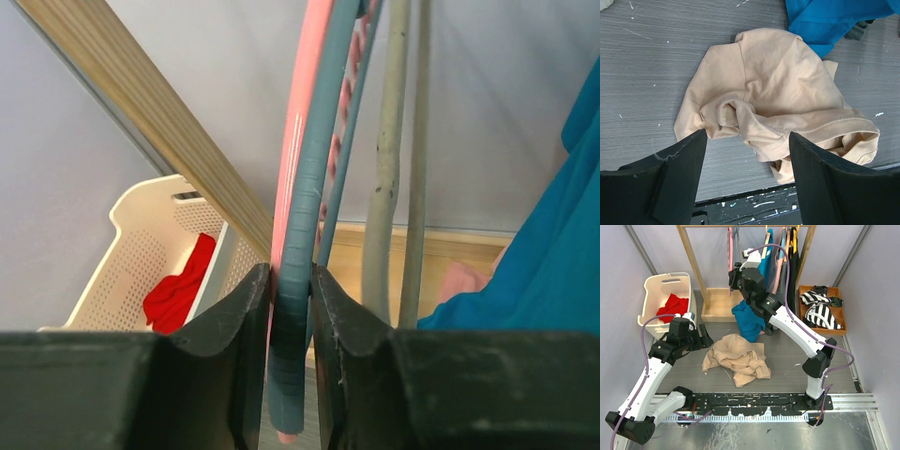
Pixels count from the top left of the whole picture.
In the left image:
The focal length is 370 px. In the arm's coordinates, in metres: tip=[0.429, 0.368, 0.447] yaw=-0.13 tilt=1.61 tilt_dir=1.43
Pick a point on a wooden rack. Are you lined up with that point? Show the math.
Wooden rack: pixel (140, 103)
Where the gripper would land, going straight down: (289, 273)
Error right in the image ≈ -0.126 m
Error up in the image ≈ 0.189 m
Image right, in the arm's axes = (cos(yaw), sin(yaw)) = (cos(-0.13), sin(-0.13)) = (0.992, -0.130)
Image up, in the arm's axes = (-sin(yaw), cos(yaw)) = (0.130, 0.992)
Move = error right * image right + error up * image up = -0.126 * (0.992, -0.130) + 0.189 * (0.130, 0.992) = (-0.100, 0.204) m
Goal = tip + move = (0.429, 0.368) + (-0.100, 0.204) = (0.329, 0.572) m
Distance to move = sqrt((-0.100)^2 + 0.204^2) = 0.227 m
Lined up (within 0.02 m)? 0.227 >= 0.02, so no
